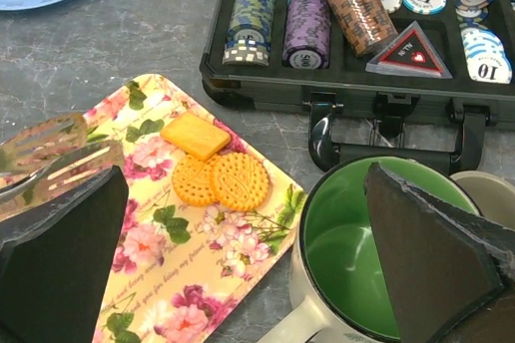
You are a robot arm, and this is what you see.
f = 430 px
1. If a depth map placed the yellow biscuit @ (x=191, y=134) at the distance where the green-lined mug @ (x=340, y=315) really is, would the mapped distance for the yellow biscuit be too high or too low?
Too low
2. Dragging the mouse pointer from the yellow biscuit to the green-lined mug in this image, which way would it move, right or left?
Right
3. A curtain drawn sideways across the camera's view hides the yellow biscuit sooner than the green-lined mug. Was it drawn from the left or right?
Left
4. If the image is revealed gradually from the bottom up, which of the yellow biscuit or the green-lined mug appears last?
The yellow biscuit
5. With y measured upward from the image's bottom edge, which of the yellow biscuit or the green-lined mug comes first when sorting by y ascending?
The green-lined mug
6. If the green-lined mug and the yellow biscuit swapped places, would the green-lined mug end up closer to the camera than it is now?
No
